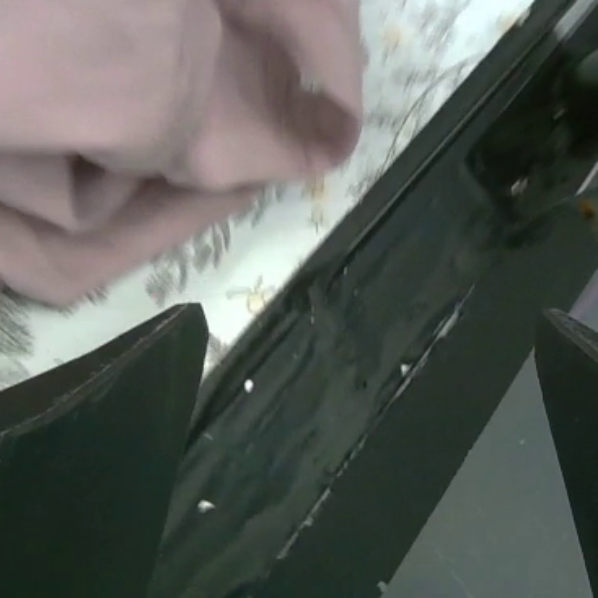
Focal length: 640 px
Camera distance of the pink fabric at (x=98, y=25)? 15.7 cm
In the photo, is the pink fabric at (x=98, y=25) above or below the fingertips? above
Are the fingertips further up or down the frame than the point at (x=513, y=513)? up
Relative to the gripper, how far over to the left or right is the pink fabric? left: 6.7 cm
